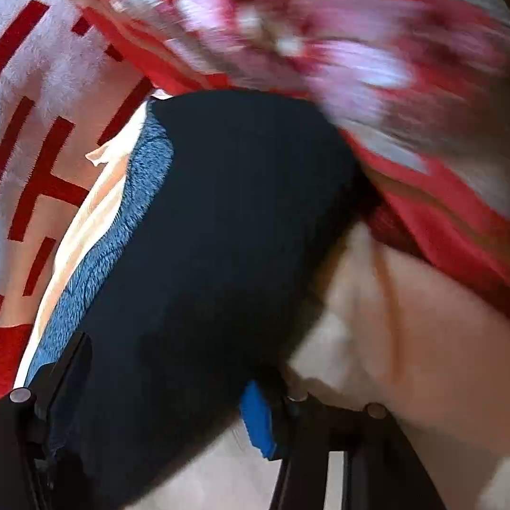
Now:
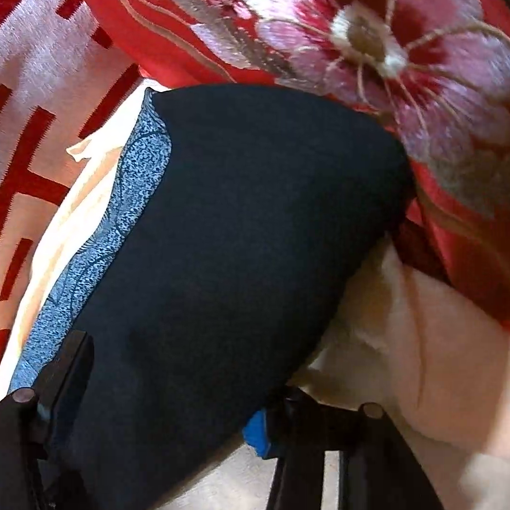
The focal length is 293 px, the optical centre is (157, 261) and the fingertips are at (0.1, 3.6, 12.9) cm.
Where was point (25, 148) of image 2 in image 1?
[48, 154]
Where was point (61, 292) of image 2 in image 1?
[77, 283]
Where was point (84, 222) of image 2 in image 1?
[100, 221]
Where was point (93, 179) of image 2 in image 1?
[109, 182]
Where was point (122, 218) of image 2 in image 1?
[130, 215]
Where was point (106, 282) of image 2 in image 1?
[115, 275]
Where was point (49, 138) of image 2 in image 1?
[70, 145]
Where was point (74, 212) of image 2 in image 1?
[93, 212]
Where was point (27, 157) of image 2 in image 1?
[50, 162]
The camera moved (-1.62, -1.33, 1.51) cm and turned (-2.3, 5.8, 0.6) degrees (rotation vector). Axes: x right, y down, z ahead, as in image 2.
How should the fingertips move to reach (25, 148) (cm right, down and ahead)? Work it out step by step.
Match in image 1: (48, 154)
Lens distortion: too large to triangulate
Depth ≈ 22.0 cm
Right of the camera ≈ -11.3 cm
Down from the camera ≈ -9.7 cm
From the fingertips = (right, down, depth) − fingertips = (-11.3, -9.7, 22.0) − (0.1, 3.6, 12.9) = (-11.4, -13.3, 9.1) cm
Between the fingers? no
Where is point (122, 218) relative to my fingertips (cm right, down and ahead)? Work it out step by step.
Match in image 1: (130, 215)
Lens distortion: small
With the camera's turn undone = (130, 215) rotated by (2.3, -5.8, -0.6) degrees = (99, 203)
Disparity in x = 99 − 122 = -23 px
Pixels from centre = 99 − 157 = -58 px
Depth = (focal length × move right − pixels from centre × move ahead) / disparity = (293 × (-1.62) − (-58) × 1.51) / (-23) = (-474.66 − (-87.58)) / (-23) = -387.08 / (-23) = 16.8 cm
Right of the camera = (x − centre x) × depth / focal length = (122 − 157) × 16.8 / 293 = -2.0 cm
Down from the camera = (y − centre y) × depth / focal length = (218 − 261) × 16.8 / 293 = -2.5 cm
From the fingertips = (right, down, depth) − fingertips = (-2.0, -2.5, 16.8) − (0.1, 3.6, 12.9) = (-2.1, -6.1, 3.9) cm
Between the fingers? no
